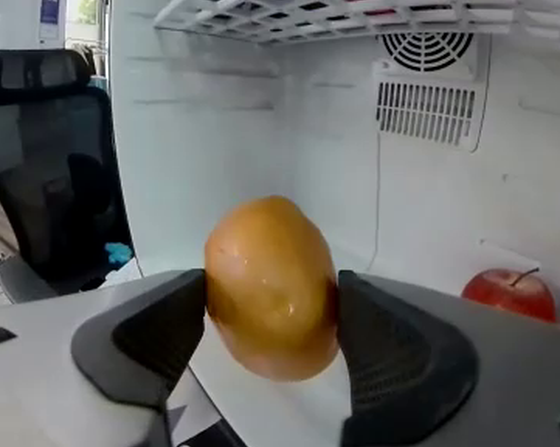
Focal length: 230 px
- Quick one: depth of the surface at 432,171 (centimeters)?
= 18.6
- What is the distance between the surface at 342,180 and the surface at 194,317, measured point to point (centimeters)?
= 21.5
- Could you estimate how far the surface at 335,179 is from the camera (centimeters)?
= 26.5
